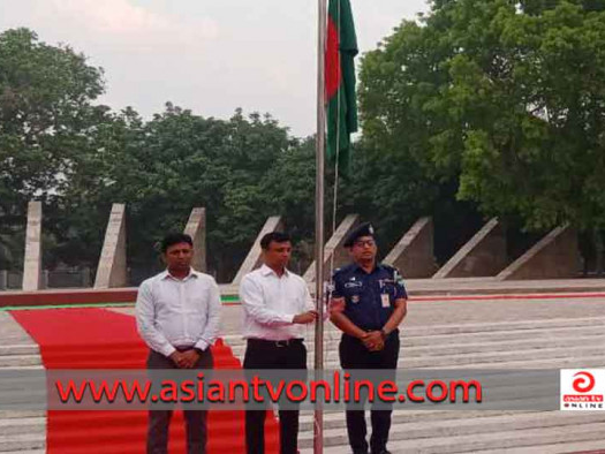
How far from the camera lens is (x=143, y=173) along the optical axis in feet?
91.2

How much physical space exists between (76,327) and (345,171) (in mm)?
5359

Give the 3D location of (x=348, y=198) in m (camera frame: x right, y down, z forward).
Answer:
(1.50, -0.92, 28.05)

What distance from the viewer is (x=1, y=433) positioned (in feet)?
20.9

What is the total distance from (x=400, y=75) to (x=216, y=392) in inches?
749

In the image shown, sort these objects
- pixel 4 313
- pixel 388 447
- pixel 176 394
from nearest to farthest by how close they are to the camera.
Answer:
pixel 176 394, pixel 388 447, pixel 4 313

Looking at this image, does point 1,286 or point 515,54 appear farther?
point 1,286

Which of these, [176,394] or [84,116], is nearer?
[176,394]

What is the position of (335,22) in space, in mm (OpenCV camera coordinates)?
(221, -1350, 5697)

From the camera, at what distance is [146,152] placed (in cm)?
2879

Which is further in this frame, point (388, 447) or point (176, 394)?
point (388, 447)

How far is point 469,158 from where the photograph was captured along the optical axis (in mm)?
20841

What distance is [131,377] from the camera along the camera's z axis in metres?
7.15

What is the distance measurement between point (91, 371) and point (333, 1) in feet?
12.1

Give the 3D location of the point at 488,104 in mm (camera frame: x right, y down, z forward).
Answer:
(4461, -2951, 20711)

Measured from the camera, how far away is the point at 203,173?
28575mm

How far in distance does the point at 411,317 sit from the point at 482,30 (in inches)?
475

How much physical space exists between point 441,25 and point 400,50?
1.48 m

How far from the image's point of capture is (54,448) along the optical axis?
6211 millimetres

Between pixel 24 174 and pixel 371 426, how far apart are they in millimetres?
22257

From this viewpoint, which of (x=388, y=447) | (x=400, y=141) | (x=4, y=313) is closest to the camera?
(x=388, y=447)

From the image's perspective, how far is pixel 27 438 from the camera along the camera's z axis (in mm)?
6307

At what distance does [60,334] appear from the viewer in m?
9.17
